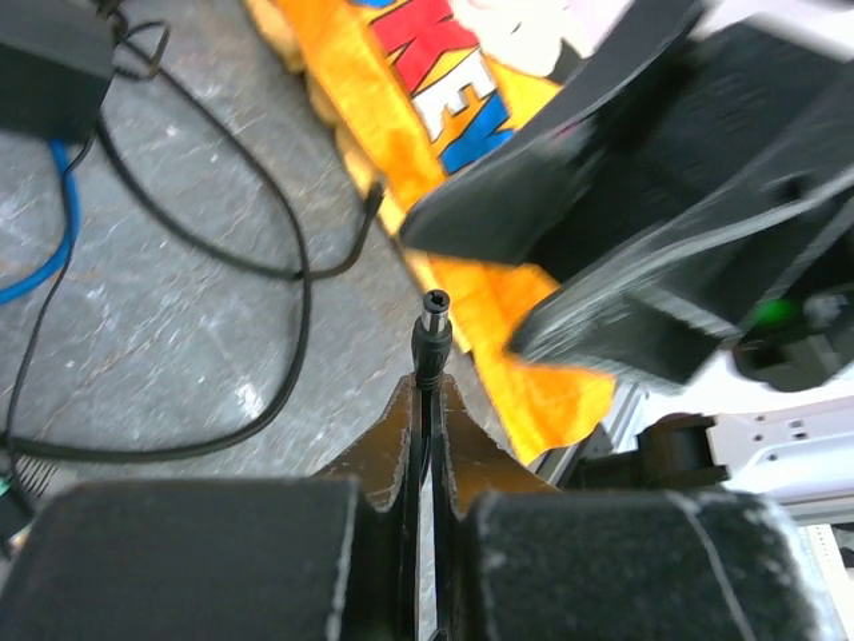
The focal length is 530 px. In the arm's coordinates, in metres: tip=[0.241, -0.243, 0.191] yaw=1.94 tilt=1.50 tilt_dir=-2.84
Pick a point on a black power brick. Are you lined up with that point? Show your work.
Black power brick: at (55, 46)
Going straight down, the gripper lands at: (428, 387)
Error right in the picture ≈ -0.125 m
Error up in the picture ≈ 0.159 m
Picture right, in the arm's axes = (cos(yaw), sin(yaw)) = (cos(1.94), sin(1.94)) = (-0.361, 0.933)
Picture up, in the arm's axes = (-sin(yaw), cos(yaw)) = (-0.933, -0.361)
Move = error right * picture right + error up * picture up = -0.125 * (-0.361, 0.933) + 0.159 * (-0.933, -0.361) = (-0.103, -0.174) m
New position = tip + move = (0.241, -0.243) + (-0.103, -0.174) = (0.138, -0.417) m
Distance to move = sqrt((-0.103)^2 + (-0.174)^2) = 0.202 m
Lined up (within 0.02 m)? 0.202 >= 0.02, so no
